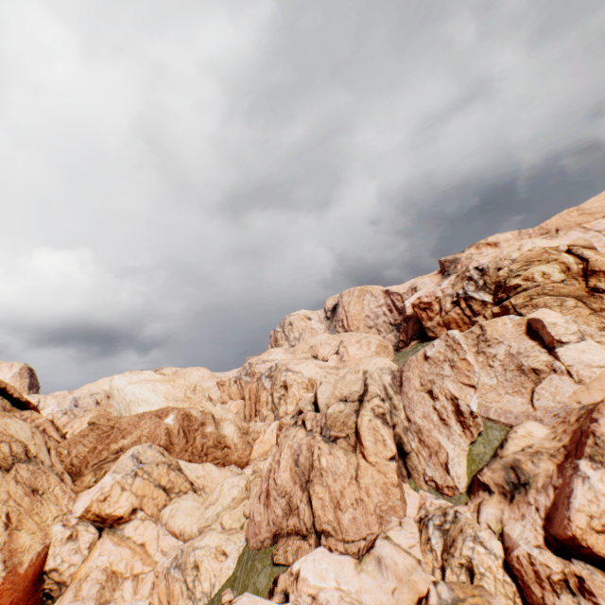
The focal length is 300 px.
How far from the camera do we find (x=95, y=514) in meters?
29.1

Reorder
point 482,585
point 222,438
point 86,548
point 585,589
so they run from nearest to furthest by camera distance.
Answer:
1. point 585,589
2. point 482,585
3. point 86,548
4. point 222,438

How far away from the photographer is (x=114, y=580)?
25.0m

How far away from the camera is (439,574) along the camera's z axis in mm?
12211

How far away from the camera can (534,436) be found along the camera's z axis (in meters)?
14.8

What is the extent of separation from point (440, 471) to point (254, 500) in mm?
13137

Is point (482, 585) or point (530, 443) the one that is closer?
point (482, 585)

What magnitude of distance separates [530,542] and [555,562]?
806mm

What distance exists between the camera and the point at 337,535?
16.6 m

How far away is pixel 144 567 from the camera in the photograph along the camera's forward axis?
26062 millimetres

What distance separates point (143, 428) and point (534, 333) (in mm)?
43127

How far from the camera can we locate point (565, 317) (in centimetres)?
1716

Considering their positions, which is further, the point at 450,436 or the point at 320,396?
the point at 320,396

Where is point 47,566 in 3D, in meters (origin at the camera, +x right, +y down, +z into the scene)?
(-22.09, 22.91, 26.23)

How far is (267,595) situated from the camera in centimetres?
1509

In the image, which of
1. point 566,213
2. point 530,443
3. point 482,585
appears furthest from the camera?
point 566,213

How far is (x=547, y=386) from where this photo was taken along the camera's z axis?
16.0 m

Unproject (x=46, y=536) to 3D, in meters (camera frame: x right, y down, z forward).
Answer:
(-22.89, 20.94, 27.08)

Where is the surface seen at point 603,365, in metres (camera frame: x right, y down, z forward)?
(14.98, 3.13, 15.05)

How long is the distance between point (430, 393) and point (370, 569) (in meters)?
9.44

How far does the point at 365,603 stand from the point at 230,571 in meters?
11.8

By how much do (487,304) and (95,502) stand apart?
230 feet

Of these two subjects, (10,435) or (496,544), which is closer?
(496,544)
